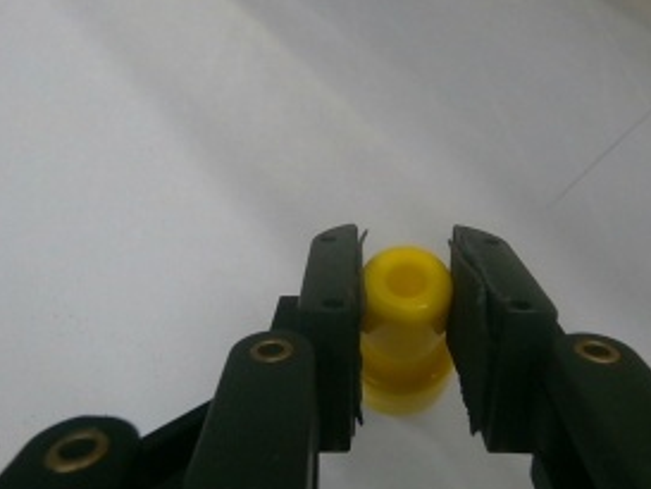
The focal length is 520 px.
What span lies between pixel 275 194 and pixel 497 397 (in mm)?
105

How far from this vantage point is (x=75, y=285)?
0.15 metres

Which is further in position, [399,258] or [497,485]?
[497,485]

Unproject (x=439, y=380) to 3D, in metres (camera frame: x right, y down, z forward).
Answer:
(0.026, 0.030, 0.113)

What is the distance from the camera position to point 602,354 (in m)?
0.07

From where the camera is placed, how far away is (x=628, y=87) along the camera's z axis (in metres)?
0.17

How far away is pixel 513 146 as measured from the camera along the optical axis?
164 mm

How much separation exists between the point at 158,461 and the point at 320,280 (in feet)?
0.12

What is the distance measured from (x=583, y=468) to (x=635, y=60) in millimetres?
167

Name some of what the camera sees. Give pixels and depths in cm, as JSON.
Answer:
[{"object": "plug", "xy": [404, 323], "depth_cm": 9.4}]

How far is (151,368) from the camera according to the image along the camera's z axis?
14.3 centimetres

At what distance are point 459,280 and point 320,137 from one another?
92mm

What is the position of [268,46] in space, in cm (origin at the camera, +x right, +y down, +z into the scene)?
(-2.0, -7.1, 19.0)

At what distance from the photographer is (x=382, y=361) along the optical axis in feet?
0.34

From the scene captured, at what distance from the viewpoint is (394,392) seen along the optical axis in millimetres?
117

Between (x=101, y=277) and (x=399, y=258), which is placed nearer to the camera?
(x=399, y=258)

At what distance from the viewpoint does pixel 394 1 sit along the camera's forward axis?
7.67 inches

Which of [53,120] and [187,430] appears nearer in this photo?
[187,430]
